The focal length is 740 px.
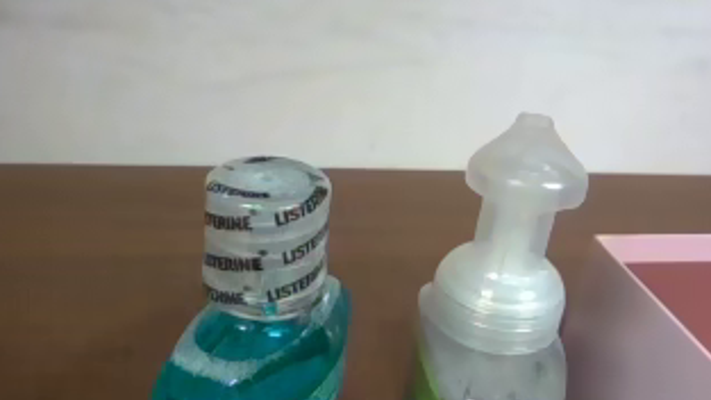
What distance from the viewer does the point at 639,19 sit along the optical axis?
0.64 m

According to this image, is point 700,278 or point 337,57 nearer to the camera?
point 700,278

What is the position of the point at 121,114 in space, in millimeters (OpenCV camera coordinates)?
(-192, -70, 594)

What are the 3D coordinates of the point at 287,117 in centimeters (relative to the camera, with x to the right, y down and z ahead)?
(-5.8, -6.8, 62.0)

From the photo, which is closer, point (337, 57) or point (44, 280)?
point (44, 280)

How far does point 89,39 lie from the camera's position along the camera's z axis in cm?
56.5

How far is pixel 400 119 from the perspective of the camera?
0.64 m

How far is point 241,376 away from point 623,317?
210mm

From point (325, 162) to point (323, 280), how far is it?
0.45 meters

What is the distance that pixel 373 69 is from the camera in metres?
0.62

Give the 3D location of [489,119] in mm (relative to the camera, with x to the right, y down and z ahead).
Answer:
(111, -67, 653)

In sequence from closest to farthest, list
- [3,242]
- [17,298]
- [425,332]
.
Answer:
[425,332]
[17,298]
[3,242]

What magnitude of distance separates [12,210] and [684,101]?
56.0cm

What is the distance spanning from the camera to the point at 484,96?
25.31 inches

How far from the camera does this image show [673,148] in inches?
27.36

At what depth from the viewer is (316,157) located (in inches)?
25.23

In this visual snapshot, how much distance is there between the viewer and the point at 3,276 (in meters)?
0.44

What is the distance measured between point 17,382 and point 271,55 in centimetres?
33.8

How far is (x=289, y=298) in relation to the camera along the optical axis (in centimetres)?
18.3

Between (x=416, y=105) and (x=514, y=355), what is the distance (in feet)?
1.38

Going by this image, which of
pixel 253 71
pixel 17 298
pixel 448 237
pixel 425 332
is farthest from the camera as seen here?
pixel 253 71

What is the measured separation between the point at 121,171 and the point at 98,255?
14.0 cm

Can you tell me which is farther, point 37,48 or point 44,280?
point 37,48
